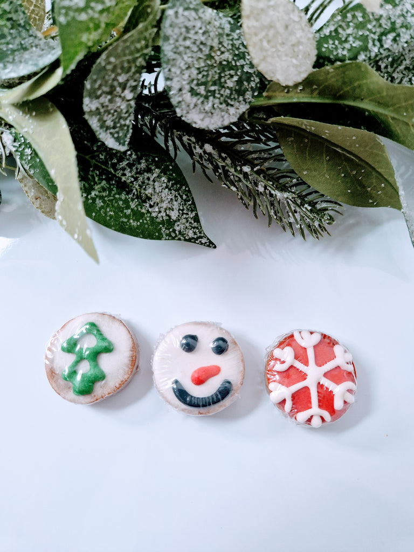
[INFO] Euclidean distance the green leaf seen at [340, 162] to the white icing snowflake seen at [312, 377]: 94mm.
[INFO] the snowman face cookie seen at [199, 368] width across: 40mm.
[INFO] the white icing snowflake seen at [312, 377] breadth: 40mm.
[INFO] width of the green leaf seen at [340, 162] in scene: 27mm.
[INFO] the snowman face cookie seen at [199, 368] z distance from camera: 269mm.
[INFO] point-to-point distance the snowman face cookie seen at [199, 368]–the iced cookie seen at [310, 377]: 49mm.
